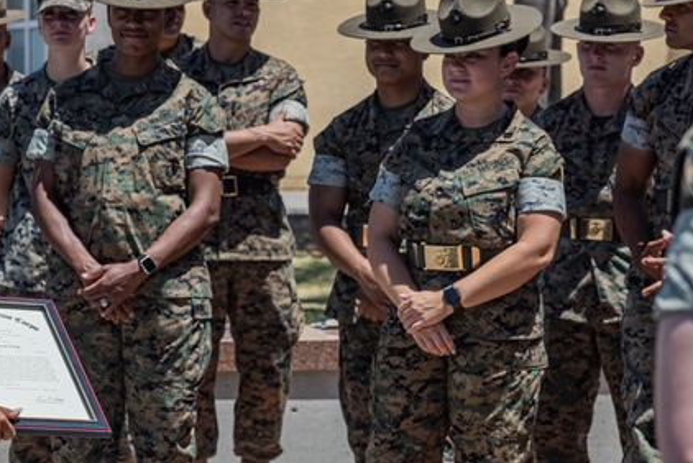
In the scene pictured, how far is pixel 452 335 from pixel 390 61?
5.61 ft

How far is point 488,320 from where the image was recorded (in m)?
6.93

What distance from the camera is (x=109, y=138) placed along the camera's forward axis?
785 cm

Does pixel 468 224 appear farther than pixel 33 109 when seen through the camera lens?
No

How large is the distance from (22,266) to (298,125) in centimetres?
153

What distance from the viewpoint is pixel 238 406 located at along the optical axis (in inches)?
376

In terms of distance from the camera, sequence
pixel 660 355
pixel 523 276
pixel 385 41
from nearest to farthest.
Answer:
pixel 660 355 < pixel 523 276 < pixel 385 41

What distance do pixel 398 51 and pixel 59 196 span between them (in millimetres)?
1444

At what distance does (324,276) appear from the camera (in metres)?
20.8

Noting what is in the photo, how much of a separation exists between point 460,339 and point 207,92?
1675mm

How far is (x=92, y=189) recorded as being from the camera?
310 inches

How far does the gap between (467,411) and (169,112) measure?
1.79 metres

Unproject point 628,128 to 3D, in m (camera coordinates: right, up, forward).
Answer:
(1.04, 0.38, 7.72)

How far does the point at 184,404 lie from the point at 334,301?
1.71 meters

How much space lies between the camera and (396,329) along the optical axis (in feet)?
23.2

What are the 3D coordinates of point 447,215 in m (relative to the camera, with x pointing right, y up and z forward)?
(0.34, 0.05, 6.94)

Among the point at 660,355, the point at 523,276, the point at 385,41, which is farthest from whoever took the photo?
the point at 385,41

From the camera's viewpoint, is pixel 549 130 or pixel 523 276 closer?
pixel 523 276

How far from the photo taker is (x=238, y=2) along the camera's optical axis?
9.37 meters

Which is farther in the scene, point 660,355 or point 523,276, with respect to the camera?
point 523,276

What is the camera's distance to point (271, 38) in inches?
1199

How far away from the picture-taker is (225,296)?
9421 mm

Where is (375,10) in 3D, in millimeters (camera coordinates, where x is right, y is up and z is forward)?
(111, 850, 8103)
